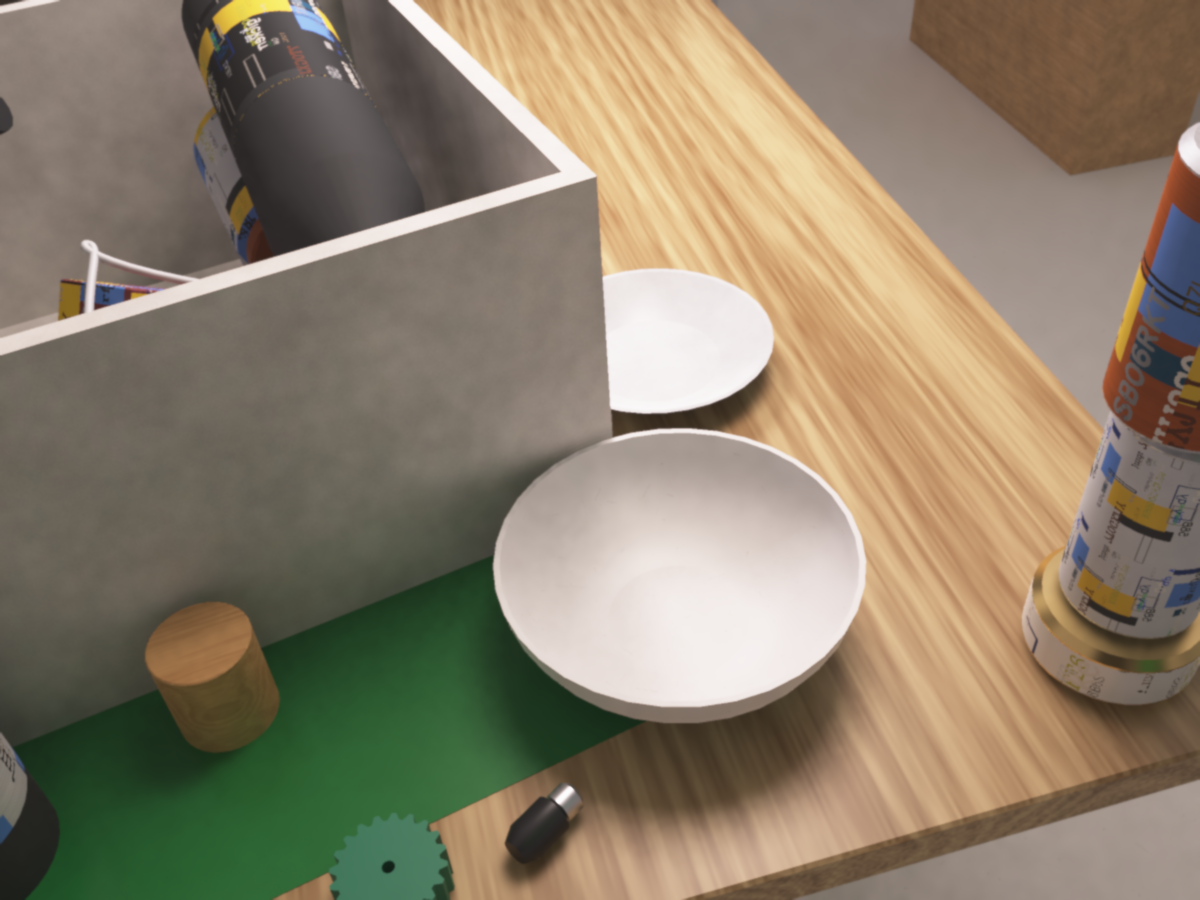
Q1. The can at (x=1136, y=538) vs the bowl at (x=679, y=574): is the first one farther from the camera?
A1. No

Q2. Camera distance of the surface at (x=950, y=331)?
A2. 79.0 centimeters

Q3. farther from camera: the plug at (x=543, y=823) than the plate at (x=680, y=339)?
A3. No

Q4. Is the gap between the camera and the surface at (x=2, y=318) smaller than 40 centimeters?
A4. No

Q5. Could you estimate how far the surface at (x=181, y=655) is from the camera?
A5. 54.3 centimeters

